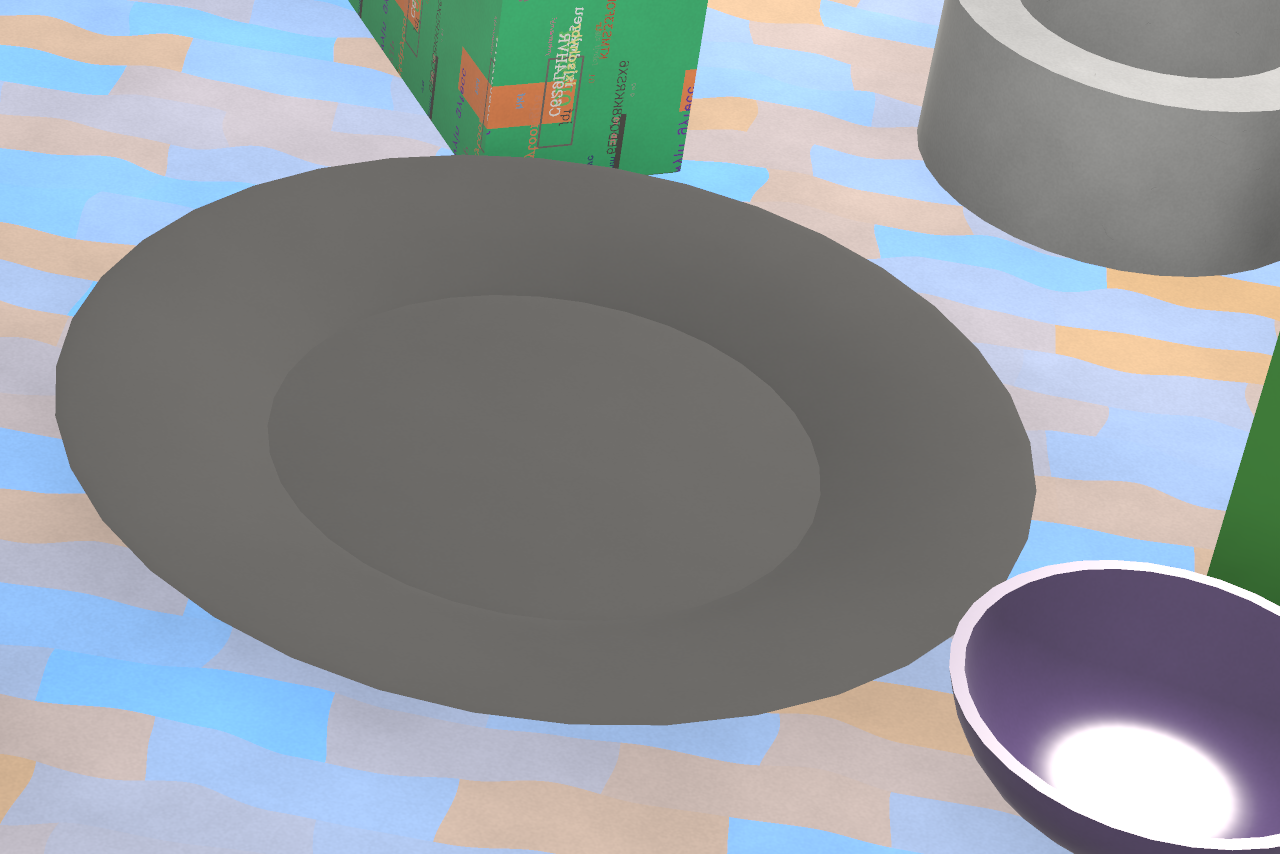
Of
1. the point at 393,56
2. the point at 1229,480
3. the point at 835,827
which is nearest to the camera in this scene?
the point at 835,827

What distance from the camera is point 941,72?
80.5 cm

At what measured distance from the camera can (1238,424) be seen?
2.409 feet

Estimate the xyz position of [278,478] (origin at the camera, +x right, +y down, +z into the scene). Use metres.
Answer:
(-0.077, 0.011, 0.659)

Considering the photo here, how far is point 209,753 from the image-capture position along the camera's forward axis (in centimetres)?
59.1

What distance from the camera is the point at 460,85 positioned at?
777 mm

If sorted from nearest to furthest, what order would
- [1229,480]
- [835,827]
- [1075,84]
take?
[835,827]
[1229,480]
[1075,84]

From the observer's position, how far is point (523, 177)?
0.756 meters

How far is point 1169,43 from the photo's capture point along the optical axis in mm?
850

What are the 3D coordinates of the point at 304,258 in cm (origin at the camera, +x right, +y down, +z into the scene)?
(-7.8, -3.9, 71.9)

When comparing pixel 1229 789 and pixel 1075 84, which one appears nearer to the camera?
pixel 1229 789

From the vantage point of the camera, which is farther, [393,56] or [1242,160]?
[393,56]

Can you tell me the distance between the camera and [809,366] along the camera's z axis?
0.716 metres

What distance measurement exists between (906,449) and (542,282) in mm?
102

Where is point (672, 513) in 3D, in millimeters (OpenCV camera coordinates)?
(7, 19, 668)

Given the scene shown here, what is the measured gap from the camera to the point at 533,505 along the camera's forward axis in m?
0.663

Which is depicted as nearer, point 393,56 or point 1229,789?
point 1229,789

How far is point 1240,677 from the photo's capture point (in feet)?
2.070

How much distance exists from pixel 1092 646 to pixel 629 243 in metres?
0.170

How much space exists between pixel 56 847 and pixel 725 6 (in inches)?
15.42

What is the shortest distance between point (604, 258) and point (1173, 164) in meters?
0.145

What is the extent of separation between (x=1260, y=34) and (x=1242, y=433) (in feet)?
0.480

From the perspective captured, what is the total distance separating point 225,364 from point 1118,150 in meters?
0.233
